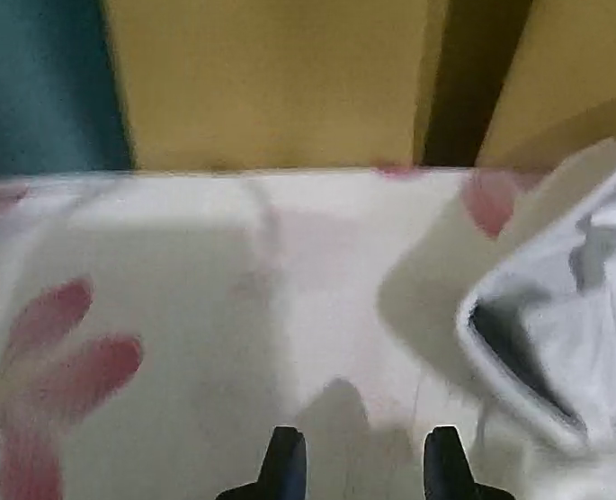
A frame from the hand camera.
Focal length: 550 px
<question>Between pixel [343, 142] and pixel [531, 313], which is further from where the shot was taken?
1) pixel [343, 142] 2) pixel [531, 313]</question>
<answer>1</answer>
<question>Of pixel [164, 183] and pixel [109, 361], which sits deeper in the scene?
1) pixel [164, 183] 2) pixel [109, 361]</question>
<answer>1</answer>
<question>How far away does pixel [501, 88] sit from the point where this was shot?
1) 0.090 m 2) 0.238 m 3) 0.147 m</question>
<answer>2</answer>
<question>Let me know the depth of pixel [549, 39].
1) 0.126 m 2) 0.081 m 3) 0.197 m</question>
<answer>3</answer>
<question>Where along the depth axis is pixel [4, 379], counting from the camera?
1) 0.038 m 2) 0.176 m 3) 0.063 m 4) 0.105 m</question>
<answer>2</answer>
